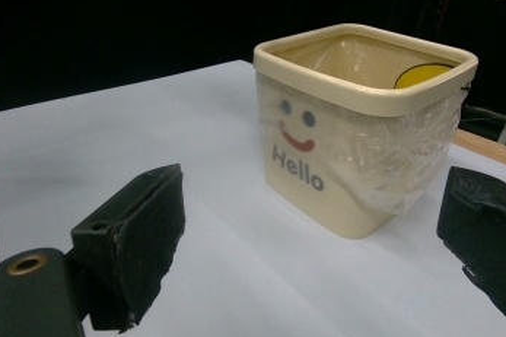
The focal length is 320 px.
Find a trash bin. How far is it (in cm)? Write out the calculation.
Pixel: (311, 193)
Edges: (259, 107), (446, 154)
Apparent size = √((446 - 259)² + (154 - 107)²) = 193 px
True size ≈ 17.4 cm
Depth = focal length · true size / apparent size = 320 · 17.4 / 193 = 28.8 cm
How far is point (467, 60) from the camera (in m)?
0.280
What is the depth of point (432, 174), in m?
0.278
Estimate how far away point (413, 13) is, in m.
1.900
